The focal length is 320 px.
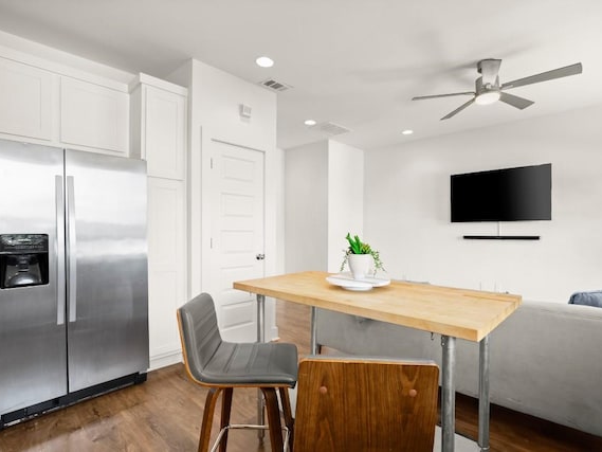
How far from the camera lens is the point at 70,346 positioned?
7.29ft

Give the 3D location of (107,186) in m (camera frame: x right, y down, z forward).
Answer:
(-1.41, -0.29, 2.41)

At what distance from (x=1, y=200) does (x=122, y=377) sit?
1.45 m

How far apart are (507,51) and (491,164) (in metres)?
2.31

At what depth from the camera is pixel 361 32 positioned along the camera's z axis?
2.50 meters

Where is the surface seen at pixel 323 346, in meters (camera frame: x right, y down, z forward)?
(0.22, 1.17, 3.13)

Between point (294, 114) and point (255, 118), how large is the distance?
101cm

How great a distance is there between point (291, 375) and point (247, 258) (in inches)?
86.7

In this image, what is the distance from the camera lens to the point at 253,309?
3407 mm

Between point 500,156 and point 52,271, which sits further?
point 500,156

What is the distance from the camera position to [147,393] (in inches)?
95.5

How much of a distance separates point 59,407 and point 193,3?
284cm

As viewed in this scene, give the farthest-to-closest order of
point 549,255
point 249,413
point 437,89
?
point 549,255 → point 437,89 → point 249,413

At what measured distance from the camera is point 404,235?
559cm

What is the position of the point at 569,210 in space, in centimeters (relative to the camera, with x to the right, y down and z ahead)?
(345, -20, 402)

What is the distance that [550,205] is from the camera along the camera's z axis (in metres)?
4.12

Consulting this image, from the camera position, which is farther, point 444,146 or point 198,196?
point 444,146

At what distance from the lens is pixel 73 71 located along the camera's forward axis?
273 centimetres

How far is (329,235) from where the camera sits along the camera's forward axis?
212 inches

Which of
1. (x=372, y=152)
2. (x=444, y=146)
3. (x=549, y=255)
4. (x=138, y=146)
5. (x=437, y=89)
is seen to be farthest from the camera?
(x=372, y=152)

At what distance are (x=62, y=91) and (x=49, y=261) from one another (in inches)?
57.4

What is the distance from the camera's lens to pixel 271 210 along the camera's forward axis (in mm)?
3621

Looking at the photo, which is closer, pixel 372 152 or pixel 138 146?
pixel 138 146
